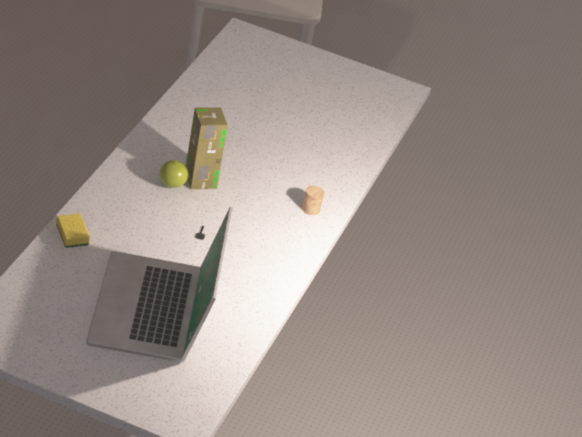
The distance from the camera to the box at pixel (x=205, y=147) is 4.11 metres.
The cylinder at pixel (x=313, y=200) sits 4.16 metres from the camera.
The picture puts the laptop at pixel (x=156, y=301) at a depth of 3.81 metres.
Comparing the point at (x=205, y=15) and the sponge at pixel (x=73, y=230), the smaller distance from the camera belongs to the sponge at pixel (x=73, y=230).
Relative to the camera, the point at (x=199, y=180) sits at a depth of 4.17 metres.
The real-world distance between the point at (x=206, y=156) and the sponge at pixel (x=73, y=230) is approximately 0.41 metres.
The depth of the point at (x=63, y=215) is 3.98 metres.
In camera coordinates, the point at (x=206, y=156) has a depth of 4.13 metres.
